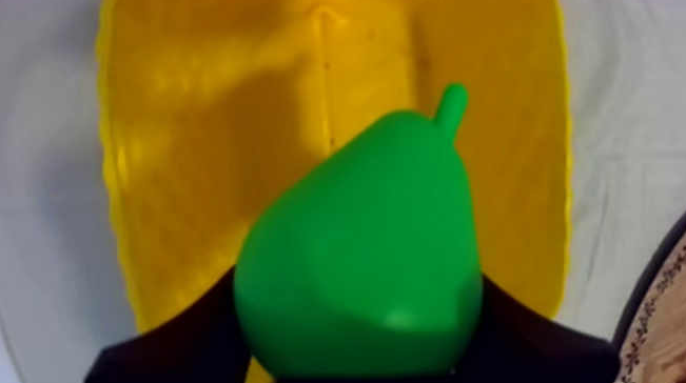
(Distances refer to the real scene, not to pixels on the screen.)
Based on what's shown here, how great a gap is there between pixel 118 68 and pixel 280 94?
0.111 m

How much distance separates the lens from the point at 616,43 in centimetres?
24.8

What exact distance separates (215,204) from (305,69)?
0.314ft

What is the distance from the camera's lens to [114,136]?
142 mm

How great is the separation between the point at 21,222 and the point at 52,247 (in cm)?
3.7

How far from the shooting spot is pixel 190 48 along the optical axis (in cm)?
19.3

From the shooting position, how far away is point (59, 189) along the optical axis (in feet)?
0.822

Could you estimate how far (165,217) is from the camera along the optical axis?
0.592 feet

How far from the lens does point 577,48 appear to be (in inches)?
9.81

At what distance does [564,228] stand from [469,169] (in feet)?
0.249

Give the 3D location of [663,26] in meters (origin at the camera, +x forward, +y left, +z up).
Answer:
(0.246, -0.273, 0.142)

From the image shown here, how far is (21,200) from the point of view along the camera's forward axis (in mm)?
250

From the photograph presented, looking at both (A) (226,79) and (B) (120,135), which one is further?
(A) (226,79)

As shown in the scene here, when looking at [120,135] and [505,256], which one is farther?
[505,256]

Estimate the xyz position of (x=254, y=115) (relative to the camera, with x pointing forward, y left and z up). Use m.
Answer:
(0.238, 0.053, 0.046)

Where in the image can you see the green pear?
[366, 262]

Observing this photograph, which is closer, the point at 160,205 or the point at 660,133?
the point at 160,205

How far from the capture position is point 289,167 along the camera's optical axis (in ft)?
0.812
